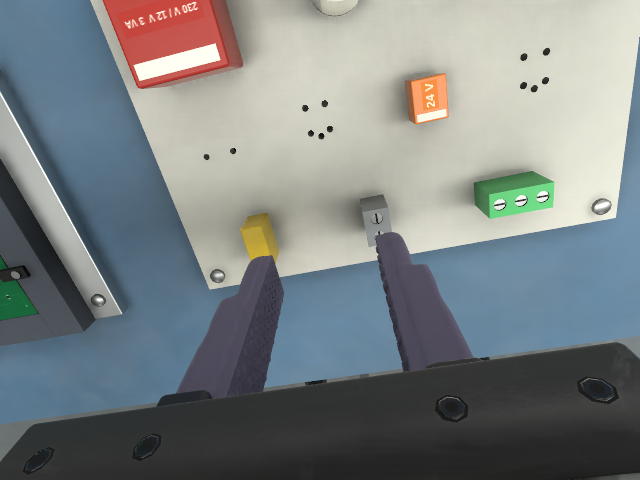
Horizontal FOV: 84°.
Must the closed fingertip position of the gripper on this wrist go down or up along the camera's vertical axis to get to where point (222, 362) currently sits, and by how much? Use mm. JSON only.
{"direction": "down", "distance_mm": 22}

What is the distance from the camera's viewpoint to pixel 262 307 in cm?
12.4

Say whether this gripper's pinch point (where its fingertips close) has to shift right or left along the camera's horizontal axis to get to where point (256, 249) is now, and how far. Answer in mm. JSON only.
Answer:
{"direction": "left", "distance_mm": 37}

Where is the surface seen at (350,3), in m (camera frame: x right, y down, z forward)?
(0.012, -0.092, 0.139)

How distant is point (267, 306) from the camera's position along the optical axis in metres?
0.130

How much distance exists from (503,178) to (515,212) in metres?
0.022

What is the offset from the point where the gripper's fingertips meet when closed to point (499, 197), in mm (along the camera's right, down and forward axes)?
(84, -31, 21)

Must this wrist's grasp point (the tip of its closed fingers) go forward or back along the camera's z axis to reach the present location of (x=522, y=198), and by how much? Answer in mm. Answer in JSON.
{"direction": "forward", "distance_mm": 22}

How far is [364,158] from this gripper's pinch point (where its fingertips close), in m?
0.068

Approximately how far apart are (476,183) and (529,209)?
0.094 feet

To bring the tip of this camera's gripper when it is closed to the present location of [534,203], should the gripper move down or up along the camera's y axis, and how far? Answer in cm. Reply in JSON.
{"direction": "up", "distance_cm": 2.9}

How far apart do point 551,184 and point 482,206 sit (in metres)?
0.031

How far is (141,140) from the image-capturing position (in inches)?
7.91

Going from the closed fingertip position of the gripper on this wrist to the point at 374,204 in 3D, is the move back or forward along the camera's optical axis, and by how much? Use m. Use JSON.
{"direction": "forward", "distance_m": 0.033}

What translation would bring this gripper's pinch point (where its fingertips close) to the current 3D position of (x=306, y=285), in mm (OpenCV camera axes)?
(-12, 20, 85)

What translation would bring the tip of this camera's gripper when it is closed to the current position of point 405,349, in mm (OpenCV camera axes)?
(17, 16, -67)

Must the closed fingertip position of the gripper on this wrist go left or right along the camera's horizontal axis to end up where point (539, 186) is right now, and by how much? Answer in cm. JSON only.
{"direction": "right", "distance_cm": 10.2}

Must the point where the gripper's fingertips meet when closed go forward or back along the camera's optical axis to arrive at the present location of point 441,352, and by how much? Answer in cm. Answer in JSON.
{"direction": "back", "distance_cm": 7.2}

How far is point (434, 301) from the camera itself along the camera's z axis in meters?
0.098

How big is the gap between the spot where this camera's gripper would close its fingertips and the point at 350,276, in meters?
0.084
